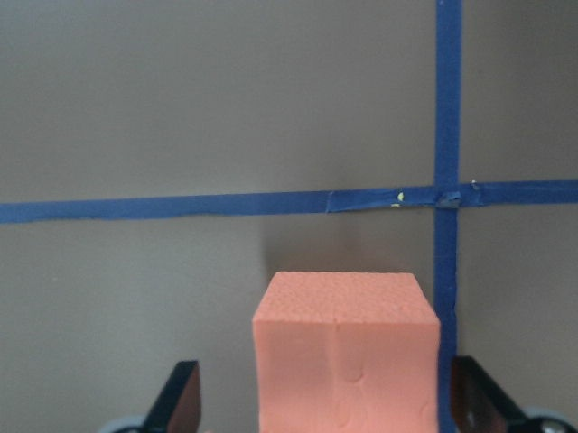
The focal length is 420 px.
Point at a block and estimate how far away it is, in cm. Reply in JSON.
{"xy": [348, 340], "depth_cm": 13.2}
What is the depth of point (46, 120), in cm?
20.6
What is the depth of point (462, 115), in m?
0.18
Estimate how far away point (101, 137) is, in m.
0.20
